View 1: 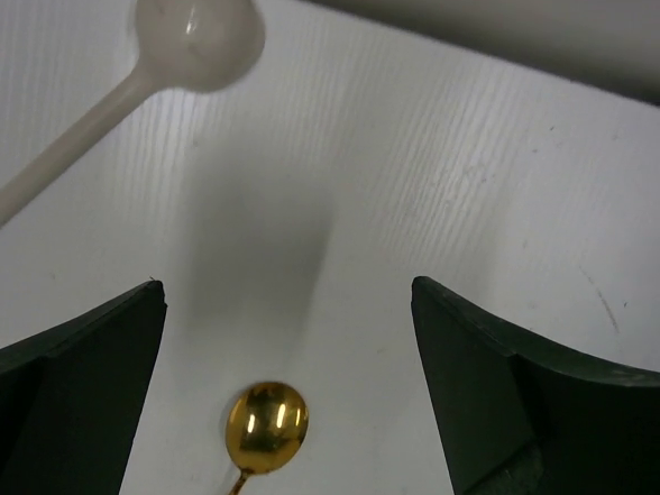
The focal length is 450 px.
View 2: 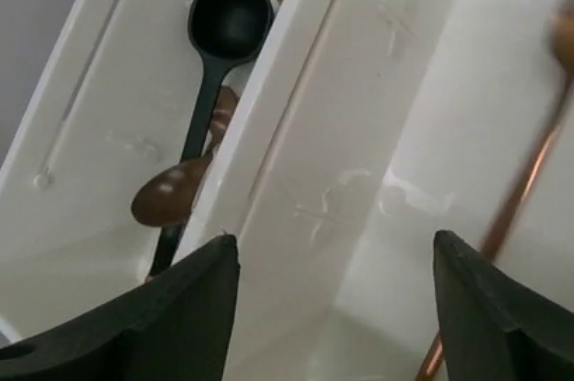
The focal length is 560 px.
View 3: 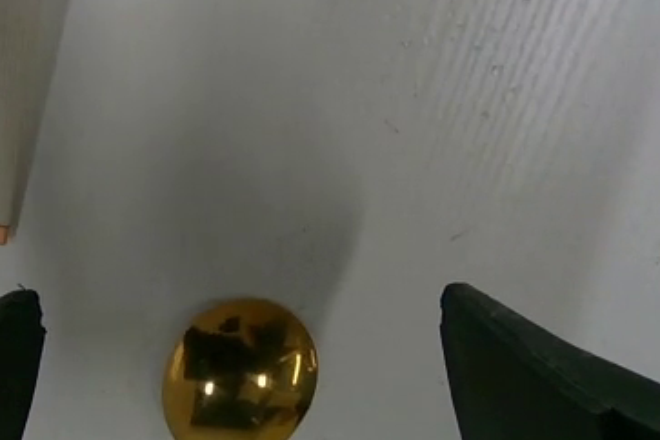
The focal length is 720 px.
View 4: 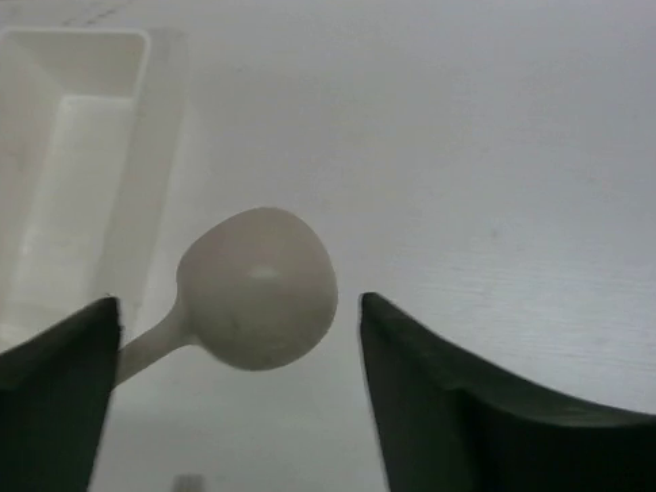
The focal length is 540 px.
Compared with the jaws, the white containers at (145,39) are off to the left.
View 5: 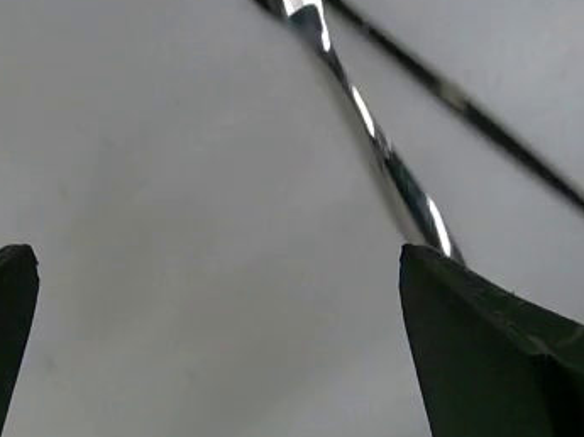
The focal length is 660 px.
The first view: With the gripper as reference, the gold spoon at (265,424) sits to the left.
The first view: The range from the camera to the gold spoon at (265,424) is 22 centimeters.
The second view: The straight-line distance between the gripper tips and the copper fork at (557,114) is 12 centimeters.
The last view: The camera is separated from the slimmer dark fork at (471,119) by 25 centimeters.
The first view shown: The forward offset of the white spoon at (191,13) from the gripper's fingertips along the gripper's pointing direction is 8 centimeters.
